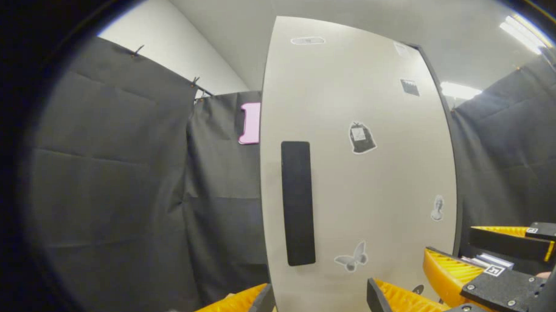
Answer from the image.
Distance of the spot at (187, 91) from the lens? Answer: 1.26 meters
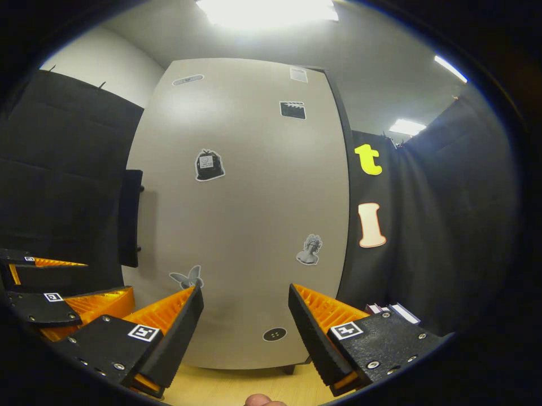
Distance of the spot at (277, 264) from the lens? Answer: 0.24 meters
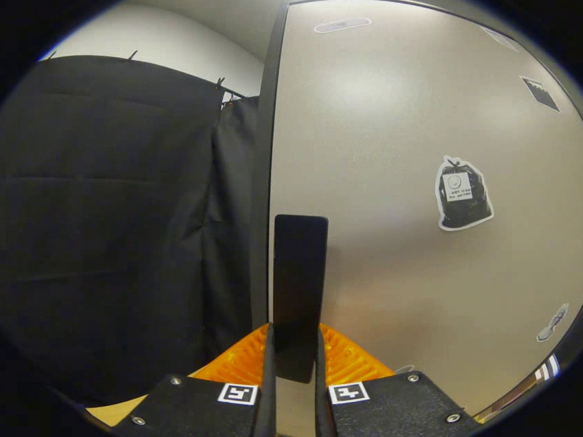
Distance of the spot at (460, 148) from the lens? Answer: 0.11 meters
